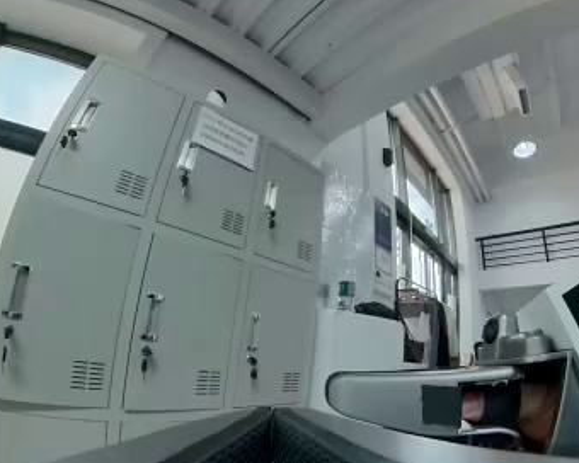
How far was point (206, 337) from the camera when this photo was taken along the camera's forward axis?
584 millimetres

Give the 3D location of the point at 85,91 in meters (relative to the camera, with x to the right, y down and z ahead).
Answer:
(-0.506, -0.390, 0.532)

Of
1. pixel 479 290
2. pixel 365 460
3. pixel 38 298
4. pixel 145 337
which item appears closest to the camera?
pixel 365 460

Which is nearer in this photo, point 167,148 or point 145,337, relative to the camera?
point 145,337

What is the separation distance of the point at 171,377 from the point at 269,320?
32.6 cm

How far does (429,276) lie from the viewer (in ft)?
12.810

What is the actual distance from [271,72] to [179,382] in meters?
1.842

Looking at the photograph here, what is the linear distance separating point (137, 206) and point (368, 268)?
1040 millimetres

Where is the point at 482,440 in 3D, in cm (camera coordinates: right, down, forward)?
(10.1, 9.7, 8.7)

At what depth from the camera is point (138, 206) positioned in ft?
1.845

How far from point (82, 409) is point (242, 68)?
1875 mm

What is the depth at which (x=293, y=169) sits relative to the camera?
38.32 inches

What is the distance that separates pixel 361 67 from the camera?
1.673 metres

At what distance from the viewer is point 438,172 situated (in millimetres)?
5455

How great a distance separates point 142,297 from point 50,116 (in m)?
1.331

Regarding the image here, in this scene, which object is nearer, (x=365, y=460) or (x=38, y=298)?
(x=365, y=460)

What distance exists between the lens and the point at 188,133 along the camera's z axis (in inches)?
27.87

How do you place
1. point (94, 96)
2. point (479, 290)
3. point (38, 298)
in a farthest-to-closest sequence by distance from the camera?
point (479, 290) → point (94, 96) → point (38, 298)

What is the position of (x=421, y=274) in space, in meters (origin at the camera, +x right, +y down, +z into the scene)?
(1.993, 0.596, 3.663)

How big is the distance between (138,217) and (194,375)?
0.410 m

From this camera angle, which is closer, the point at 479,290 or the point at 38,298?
the point at 38,298

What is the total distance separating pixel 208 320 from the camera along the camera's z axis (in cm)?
60.1

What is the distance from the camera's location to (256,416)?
0.085m
